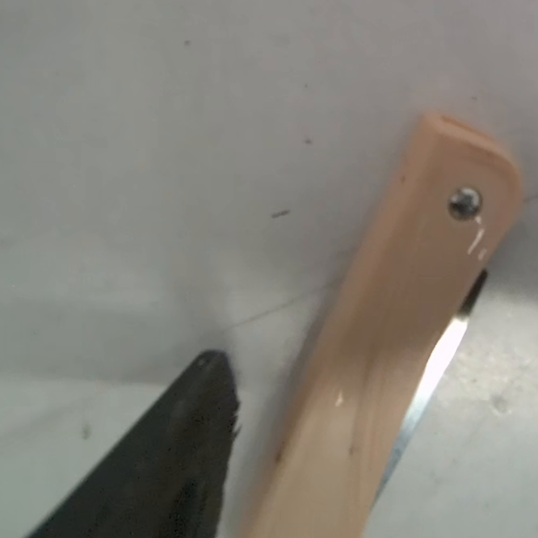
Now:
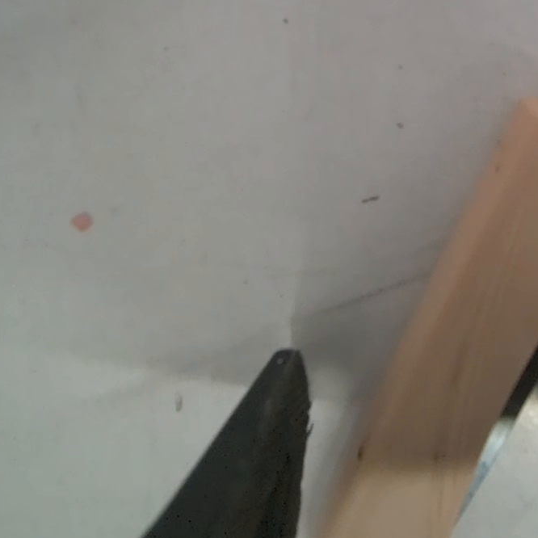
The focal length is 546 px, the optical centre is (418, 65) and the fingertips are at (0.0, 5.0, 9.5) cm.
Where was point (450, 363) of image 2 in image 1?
[362, 362]
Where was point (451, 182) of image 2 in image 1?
[358, 192]
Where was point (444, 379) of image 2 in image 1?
[357, 378]
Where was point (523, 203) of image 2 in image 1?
[426, 209]
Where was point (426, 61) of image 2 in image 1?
[330, 80]
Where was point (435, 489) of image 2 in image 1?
[351, 481]
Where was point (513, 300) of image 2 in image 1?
[419, 297]
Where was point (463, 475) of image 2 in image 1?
[377, 464]
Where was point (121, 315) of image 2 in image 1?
[17, 350]
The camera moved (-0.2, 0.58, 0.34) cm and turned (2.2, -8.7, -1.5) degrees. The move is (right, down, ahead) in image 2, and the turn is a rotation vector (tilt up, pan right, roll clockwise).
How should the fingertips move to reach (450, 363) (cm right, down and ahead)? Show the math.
In image 1: (362, 362)
Lens distortion: small
Corrected for the turn = (362, 362) rotated by (-2.2, 8.7, 1.5) degrees = (437, 388)
Disparity in y = 388 − 363 = 25 px
Pixels from centre = 388 − 65 = 323 px
Depth = (focal length × move down − pixels from centre × move ahead) / disparity = (546 × 0.58 − 323 × 0.34) / 25 = (316.68 − 109.82) / 25 = 206.86 / 25 = 8.3 cm
Right of the camera ≈ 0.5 cm
Down from the camera ≈ 4.2 cm
Offset = (right, down, depth) − fingertips = (0.5, 4.2, 8.3) − (0.0, 5.0, 9.5) = (0.5, -0.8, -1.2) cm
Between the fingers? maybe
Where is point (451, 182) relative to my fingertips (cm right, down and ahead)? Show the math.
In image 1: (358, 192)
Lens distortion: small
Corrected for the turn = (358, 192) rotated by (-2.2, 8.7, 1.5) degrees = (437, 213)
Disparity in y = 213 − 182 = 31 px
Pixels from centre = 213 − 65 = 148 px
Depth = (focal length × move down − pixels from centre × move ahead) / disparity = (546 × 0.58 − 148 × 0.34) / 31 = (316.68 − 50.32) / 31 = 266.36 / 31 = 8.6 cm
Right of the camera = (x − centre x) × depth / focal length = (451 − 418) × 8.6 / 546 = 0.5 cm
Down from the camera = (y − centre y) × depth / focal length = (182 − 65) × 8.6 / 546 = 1.8 cm
Offset = (right, down, depth) − fingertips = (0.5, 1.8, 8.6) − (0.0, 5.0, 9.5) = (0.5, -3.2, -0.9) cm
Between the fingers? no
